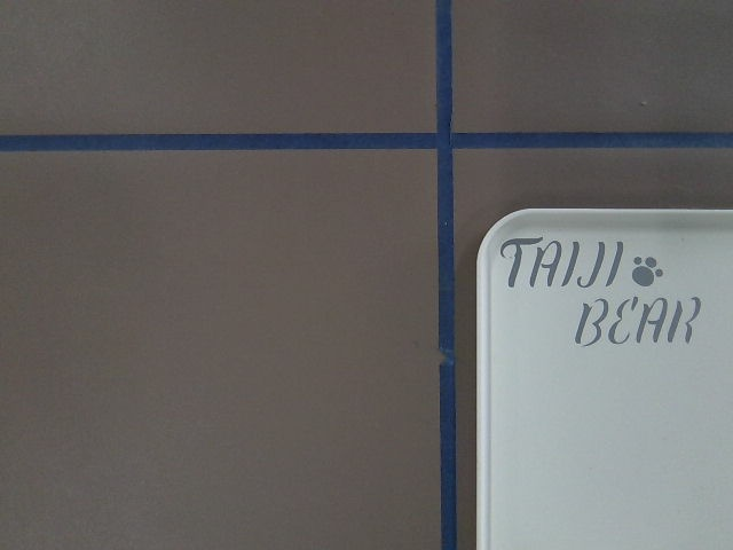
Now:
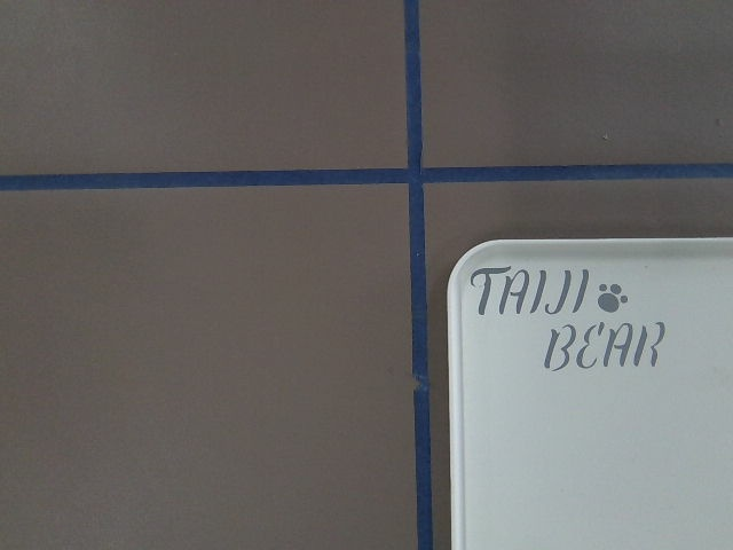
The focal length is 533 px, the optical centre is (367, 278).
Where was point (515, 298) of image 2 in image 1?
[547, 270]
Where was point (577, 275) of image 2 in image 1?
[611, 247]
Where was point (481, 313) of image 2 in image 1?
[511, 285]
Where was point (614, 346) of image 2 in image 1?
[647, 321]
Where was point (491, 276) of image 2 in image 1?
[522, 247]
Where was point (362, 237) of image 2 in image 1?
[388, 205]
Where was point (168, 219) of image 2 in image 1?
[185, 183]
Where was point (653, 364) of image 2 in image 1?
[687, 341]
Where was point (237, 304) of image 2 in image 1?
[257, 273]
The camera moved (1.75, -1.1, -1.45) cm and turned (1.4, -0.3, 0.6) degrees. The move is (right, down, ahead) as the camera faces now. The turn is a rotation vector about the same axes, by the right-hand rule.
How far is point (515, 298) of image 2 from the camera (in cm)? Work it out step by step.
Same point in image 1: (547, 270)
Lens distortion: small
Corrected for the turn = (547, 270) rotated by (-1.4, 0.3, -0.6) degrees = (550, 281)
Shift in x = 550 - 515 = 35 px
Pixels from centre = 550 - 367 = 183 px
Depth = (focal length * move right - pixels from centre * move ahead) / shift = (533 * 1.75 - 183 * (-1.45)) / 35 = (932.75 - (-265.35)) / 35 = 1198.1 / 35 = 34.2 cm
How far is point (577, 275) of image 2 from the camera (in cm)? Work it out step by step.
Same point in image 1: (611, 247)
Lens distortion: small
Corrected for the turn = (611, 247) rotated by (-1.4, 0.3, -0.6) degrees = (614, 257)
Shift in x = 614 - 577 = 37 px
Pixels from centre = 614 - 367 = 247 px
Depth = (focal length * move right - pixels from centre * move ahead) / shift = (533 * 1.75 - 247 * (-1.45)) / 37 = (932.75 - (-358.15)) / 37 = 1290.9 / 37 = 34.9 cm
